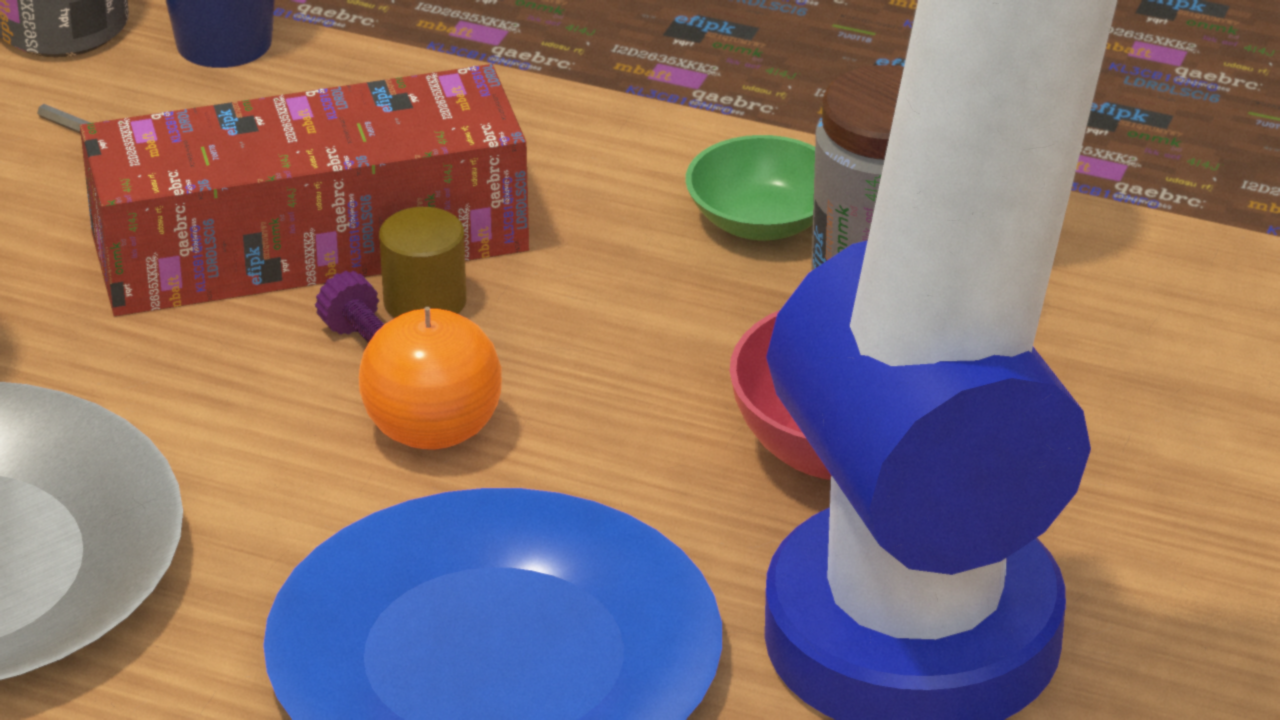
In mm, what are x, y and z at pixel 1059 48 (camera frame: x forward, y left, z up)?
(1415, -158, 117)

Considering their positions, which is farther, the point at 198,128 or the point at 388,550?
the point at 198,128

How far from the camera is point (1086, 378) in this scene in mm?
1776

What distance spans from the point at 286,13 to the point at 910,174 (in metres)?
2.380

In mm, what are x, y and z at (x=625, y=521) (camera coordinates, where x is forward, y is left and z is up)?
(1671, 6, -72)

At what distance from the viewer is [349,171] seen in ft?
5.908

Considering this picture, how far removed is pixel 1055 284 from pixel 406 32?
1.986m

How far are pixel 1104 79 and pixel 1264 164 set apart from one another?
7.91 inches

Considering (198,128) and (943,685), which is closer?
(943,685)

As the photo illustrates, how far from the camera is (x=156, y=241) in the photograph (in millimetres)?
1796

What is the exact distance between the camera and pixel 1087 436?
1.518 meters

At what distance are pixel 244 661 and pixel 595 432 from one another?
0.713ft

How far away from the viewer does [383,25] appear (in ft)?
12.343

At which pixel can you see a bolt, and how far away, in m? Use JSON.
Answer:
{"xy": [349, 305], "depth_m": 1.792}

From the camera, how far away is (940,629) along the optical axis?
157.6 cm

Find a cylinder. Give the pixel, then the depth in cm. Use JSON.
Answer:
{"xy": [423, 261], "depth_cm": 178.6}

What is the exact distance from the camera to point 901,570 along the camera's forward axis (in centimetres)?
155.6

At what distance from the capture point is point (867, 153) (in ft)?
5.677
